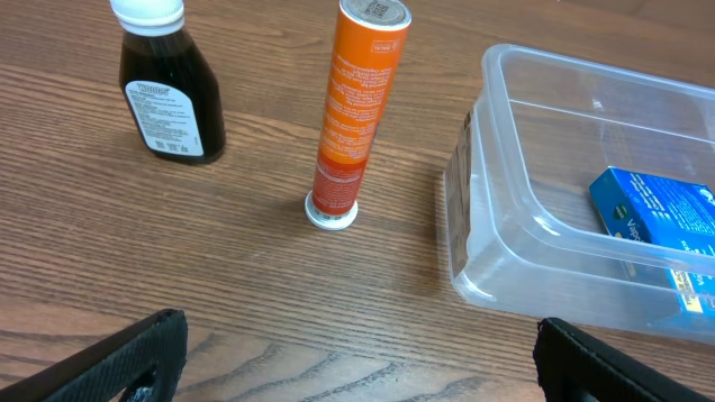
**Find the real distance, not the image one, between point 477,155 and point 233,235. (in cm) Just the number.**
15.0

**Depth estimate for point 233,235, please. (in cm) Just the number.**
22.1

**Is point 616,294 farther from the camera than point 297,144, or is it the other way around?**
point 297,144

